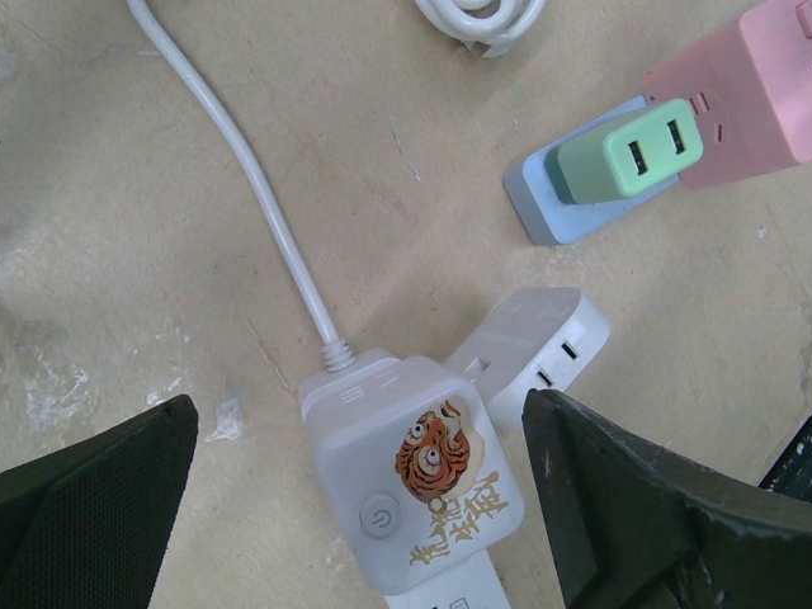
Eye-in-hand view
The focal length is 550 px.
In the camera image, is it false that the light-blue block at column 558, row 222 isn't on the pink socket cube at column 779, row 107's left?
Yes.
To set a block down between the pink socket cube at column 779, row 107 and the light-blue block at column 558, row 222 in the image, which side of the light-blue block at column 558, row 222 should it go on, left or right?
Right.
